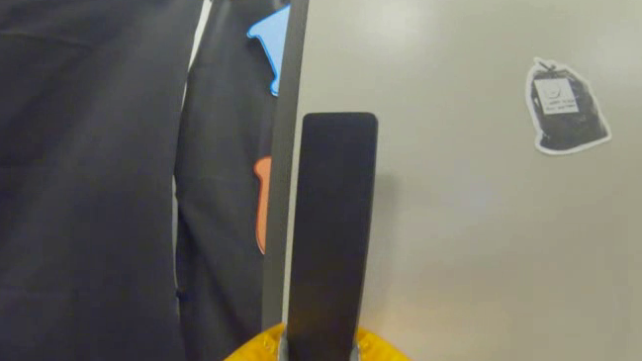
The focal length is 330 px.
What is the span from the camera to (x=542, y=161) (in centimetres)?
12.1

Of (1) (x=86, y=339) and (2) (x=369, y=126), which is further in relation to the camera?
(1) (x=86, y=339)

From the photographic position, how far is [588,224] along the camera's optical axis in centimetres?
10.7

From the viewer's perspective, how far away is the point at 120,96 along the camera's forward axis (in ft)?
1.48

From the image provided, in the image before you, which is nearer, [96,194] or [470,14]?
[470,14]

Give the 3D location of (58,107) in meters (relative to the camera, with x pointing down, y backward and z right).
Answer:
(-0.159, -0.404, -0.453)

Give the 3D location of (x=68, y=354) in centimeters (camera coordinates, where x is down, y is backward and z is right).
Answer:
(35.1, -36.2, -47.0)

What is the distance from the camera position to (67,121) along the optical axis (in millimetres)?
426

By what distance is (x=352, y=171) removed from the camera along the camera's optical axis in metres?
0.12

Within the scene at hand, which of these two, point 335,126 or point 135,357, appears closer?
point 335,126

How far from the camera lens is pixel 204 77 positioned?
0.55m

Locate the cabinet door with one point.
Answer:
(519,238)

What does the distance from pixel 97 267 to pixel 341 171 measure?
0.52 m

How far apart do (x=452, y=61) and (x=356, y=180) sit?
9.2 centimetres

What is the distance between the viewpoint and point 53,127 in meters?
0.40

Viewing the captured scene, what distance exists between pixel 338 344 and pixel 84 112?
0.57 metres

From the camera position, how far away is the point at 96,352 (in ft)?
1.30

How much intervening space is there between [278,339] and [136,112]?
19.67 inches
